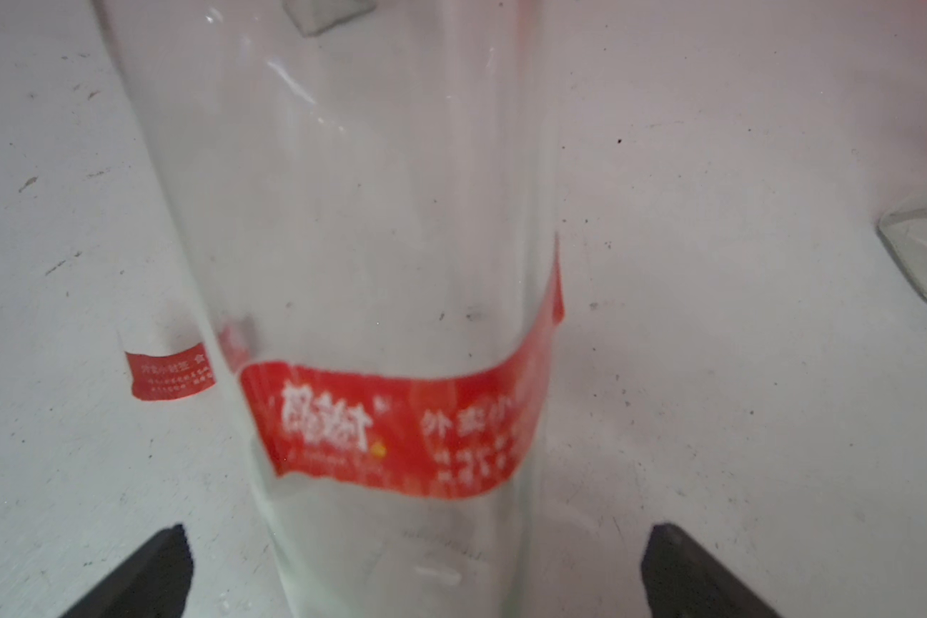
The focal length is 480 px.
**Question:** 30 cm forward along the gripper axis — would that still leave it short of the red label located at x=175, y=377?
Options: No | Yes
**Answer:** No

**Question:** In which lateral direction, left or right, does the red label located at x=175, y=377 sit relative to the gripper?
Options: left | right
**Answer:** left

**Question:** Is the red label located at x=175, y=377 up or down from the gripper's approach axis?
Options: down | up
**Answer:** down

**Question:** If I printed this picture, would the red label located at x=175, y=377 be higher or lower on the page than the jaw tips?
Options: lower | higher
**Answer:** higher

